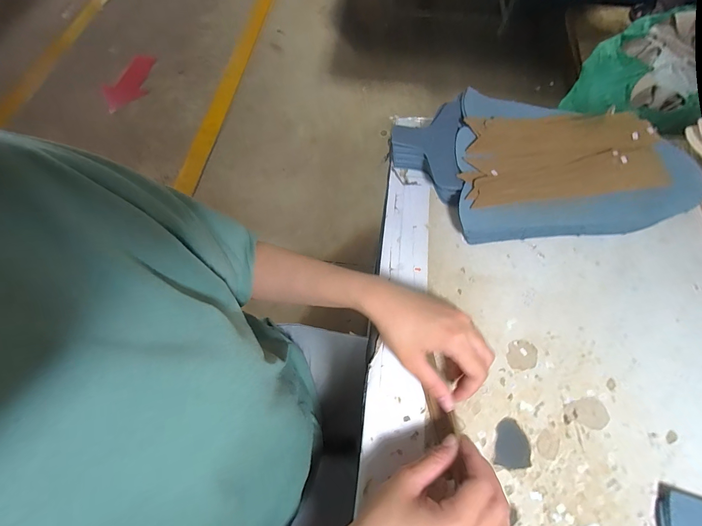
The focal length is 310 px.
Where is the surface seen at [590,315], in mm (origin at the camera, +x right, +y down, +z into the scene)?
(271, 60, 354)

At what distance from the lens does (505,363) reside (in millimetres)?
333

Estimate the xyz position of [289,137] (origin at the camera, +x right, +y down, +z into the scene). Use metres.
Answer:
(-0.330, -0.677, 1.683)

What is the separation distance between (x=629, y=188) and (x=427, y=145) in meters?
0.250

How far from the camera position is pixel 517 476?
11.55 inches

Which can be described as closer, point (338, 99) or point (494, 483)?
point (494, 483)

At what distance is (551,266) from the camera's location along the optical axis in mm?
378

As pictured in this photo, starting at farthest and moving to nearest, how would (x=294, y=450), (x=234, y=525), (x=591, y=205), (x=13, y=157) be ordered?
1. (x=591, y=205)
2. (x=294, y=450)
3. (x=234, y=525)
4. (x=13, y=157)

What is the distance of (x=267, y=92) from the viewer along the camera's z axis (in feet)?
5.845

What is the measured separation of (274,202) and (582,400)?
4.266 ft

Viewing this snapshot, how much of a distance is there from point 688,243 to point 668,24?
0.891 m

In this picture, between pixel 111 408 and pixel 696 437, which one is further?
pixel 696 437

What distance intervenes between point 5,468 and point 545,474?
0.380 m

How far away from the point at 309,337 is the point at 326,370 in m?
0.067

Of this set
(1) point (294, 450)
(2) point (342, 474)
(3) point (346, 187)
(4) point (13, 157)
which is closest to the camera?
(4) point (13, 157)

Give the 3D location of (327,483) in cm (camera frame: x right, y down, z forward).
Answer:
(-3.6, 33.9, 47.9)

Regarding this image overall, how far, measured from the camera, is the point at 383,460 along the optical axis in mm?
298

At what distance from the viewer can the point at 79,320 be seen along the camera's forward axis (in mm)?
151

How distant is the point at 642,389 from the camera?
0.324 metres

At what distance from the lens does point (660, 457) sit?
0.299m

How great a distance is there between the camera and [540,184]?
0.380 meters

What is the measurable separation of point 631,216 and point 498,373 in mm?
246

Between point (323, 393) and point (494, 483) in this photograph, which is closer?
point (494, 483)
